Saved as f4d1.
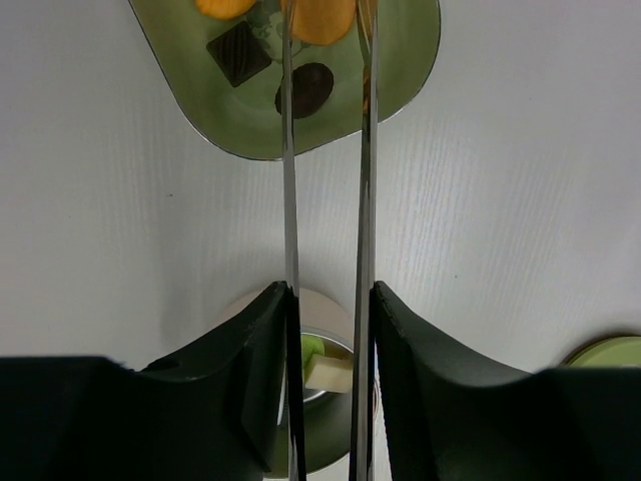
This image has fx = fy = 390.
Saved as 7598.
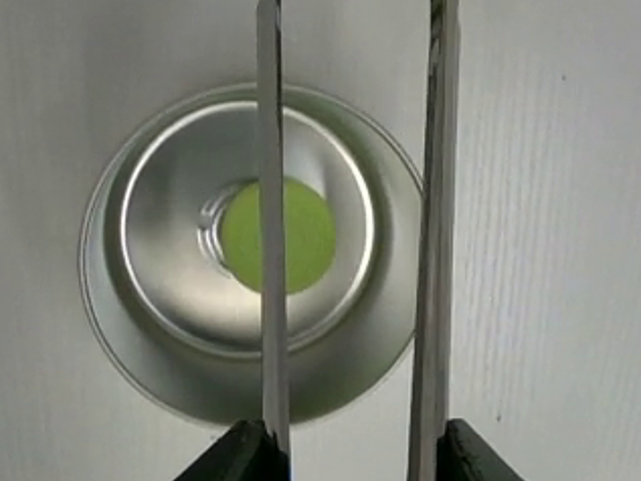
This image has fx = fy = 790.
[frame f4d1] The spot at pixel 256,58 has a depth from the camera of 0.220 m.
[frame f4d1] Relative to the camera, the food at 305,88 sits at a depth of 0.225 m.
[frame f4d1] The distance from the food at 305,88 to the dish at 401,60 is 0.056 m.
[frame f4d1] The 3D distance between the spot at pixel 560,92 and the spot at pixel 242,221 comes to 0.228 m.
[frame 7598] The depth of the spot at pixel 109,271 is 0.306 m.
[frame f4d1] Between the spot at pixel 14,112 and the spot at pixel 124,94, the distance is 0.063 m.
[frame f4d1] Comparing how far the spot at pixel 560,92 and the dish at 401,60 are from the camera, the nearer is the dish at 401,60.
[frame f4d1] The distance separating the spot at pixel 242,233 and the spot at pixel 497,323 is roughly 0.213 m.
